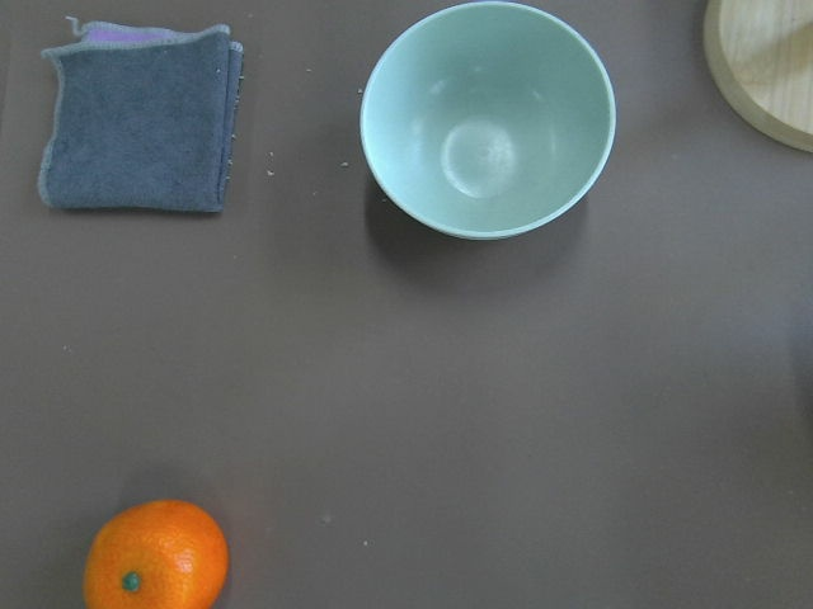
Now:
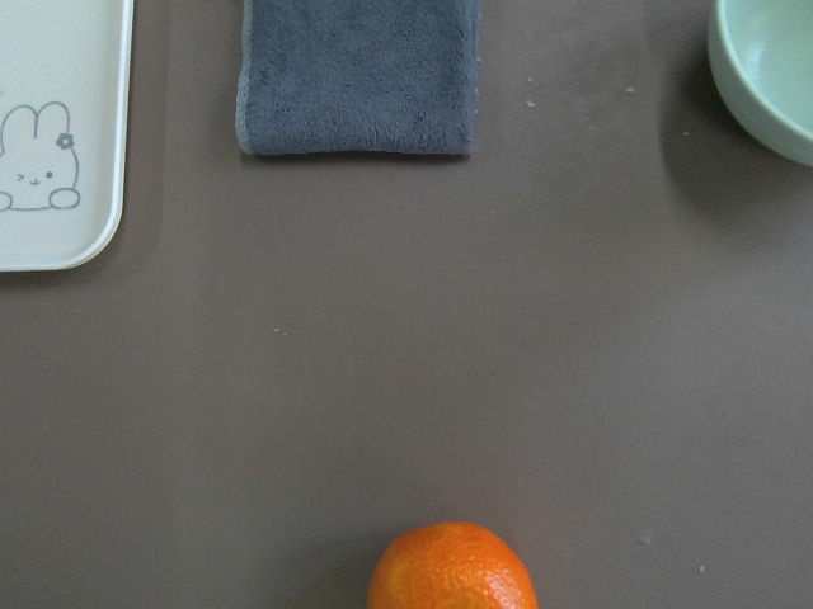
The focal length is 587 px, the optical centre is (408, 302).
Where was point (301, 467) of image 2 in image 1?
[75, 456]
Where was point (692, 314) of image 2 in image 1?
[377, 343]
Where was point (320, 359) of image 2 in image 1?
[95, 372]
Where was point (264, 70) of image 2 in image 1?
[66, 141]
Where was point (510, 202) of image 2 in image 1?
[248, 250]
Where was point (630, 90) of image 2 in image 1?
[345, 164]
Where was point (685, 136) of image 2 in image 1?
[383, 202]
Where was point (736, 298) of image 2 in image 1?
[410, 332]
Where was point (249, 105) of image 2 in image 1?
[50, 170]
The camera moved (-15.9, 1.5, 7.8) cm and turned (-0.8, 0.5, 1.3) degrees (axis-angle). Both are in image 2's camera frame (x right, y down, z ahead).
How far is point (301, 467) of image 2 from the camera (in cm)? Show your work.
Match in image 1: (75, 456)
Lens distortion: small
Without the rotation = (75, 456) rotated by (0.8, -0.5, -1.3) degrees = (73, 456)
Disparity in x = 73 - 301 = -228 px
Pixels from centre = 73 - 408 = -335 px
Depth = (focal length * move right - pixels from centre * move ahead) / disparity = (587 * (-15.9) - (-335) * 7.8) / (-228) = (-9333.3 - (-2613)) / (-228) = -6720.3 / (-228) = 29.5 cm
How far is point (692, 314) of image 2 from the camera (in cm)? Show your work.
Match in image 1: (377, 343)
Lens distortion: small
Without the rotation = (377, 343) rotated by (0.8, -0.5, -1.3) degrees = (373, 336)
Disparity in x = 373 - 692 = -319 px
Pixels from centre = 373 - 408 = -35 px
Depth = (focal length * move right - pixels from centre * move ahead) / disparity = (587 * (-15.9) - (-35) * 7.8) / (-319) = (-9333.3 - (-273)) / (-319) = -9060.3 / (-319) = 28.4 cm
